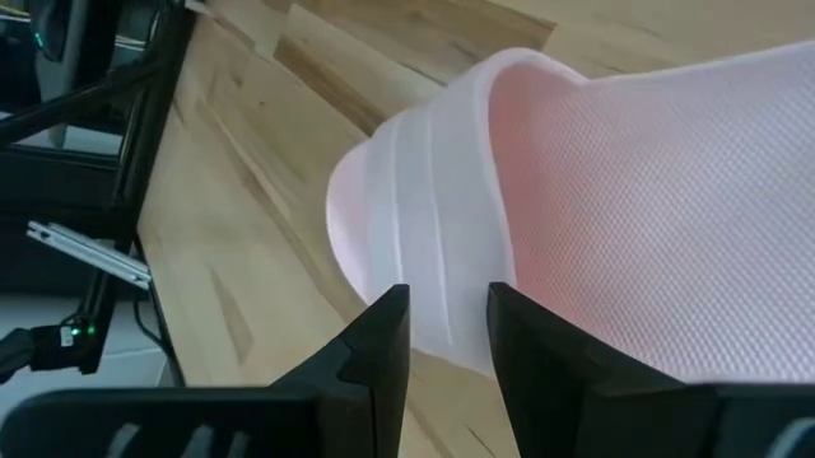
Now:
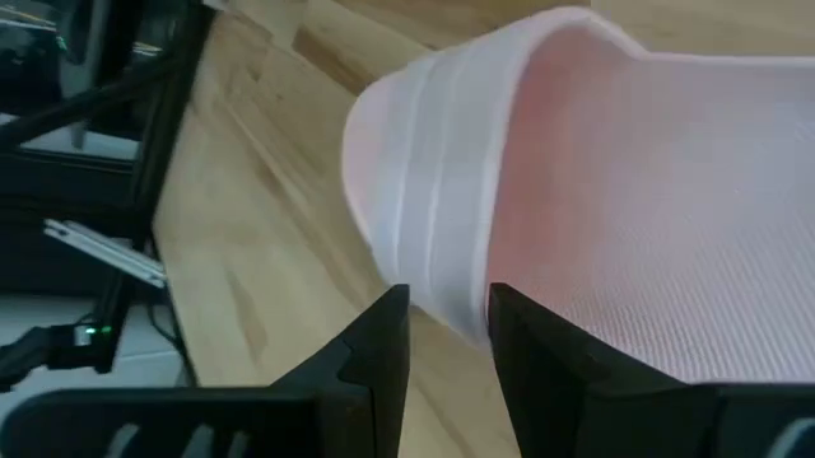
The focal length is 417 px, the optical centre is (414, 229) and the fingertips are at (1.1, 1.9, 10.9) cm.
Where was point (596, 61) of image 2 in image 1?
[548, 90]
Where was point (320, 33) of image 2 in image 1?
[300, 44]
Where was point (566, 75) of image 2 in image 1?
[527, 105]
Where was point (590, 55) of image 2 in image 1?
[541, 85]
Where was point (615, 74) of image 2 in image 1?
[566, 100]
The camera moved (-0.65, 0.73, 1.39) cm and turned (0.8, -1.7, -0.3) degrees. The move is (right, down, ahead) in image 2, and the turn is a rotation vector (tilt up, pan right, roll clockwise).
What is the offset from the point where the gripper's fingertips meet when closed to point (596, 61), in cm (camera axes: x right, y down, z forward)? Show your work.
Same point in image 1: (548, 90)
Lens distortion: small
Corrected for the turn = (548, 90) rotated by (-0.8, 1.7, 0.3) degrees = (562, 96)
Disparity in y = 96 - 61 = 35 px
Pixels from centre = 96 - 229 = -133 px
Depth = (focal length · move down - pixels from centre · move ahead) / disparity = (417 · 0.73 - (-133) · 1.39) / 35 = (304.41 - (-184.87)) / 35 = 489.28 / 35 = 14.0 cm
Right of the camera = (x - centre x) · depth / focal length = (596 - 414) · 14.0 / 417 = 6.1 cm
Down from the camera = (y - centre y) · depth / focal length = (61 - 229) · 14.0 / 417 = -5.6 cm
Offset = (right, down, depth) - fingertips = (6.1, -5.6, 14.0) - (1.1, 1.9, 10.9) = (5.0, -7.5, 3.1) cm
Between the fingers? no
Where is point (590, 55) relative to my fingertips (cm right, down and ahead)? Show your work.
Same point in image 1: (541, 85)
Lens distortion: small
Corrected for the turn = (541, 85) rotated by (-0.8, 1.7, 0.3) degrees = (555, 91)
Disparity in y = 91 - 55 = 36 px
Pixels from centre = 91 - 229 = -138 px
Depth = (focal length · move down - pixels from centre · move ahead) / disparity = (417 · 0.73 - (-138) · 1.39) / 36 = (304.41 - (-191.82)) / 36 = 496.23 / 36 = 13.8 cm
Right of the camera = (x - centre x) · depth / focal length = (590 - 414) · 13.8 / 417 = 5.8 cm
Down from the camera = (y - centre y) · depth / focal length = (55 - 229) · 13.8 / 417 = -5.8 cm
Offset = (right, down, depth) - fingertips = (5.8, -5.8, 13.8) - (1.1, 1.9, 10.9) = (4.7, -7.7, 2.9) cm
Between the fingers? no
